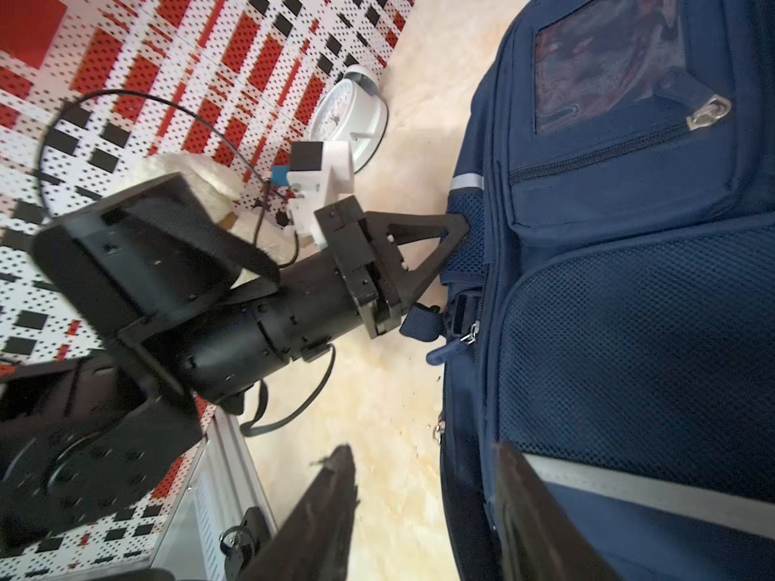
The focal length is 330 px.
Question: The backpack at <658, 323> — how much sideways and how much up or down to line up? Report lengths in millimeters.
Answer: right 105 / up 11

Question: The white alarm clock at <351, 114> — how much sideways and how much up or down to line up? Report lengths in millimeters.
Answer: left 89 / up 89

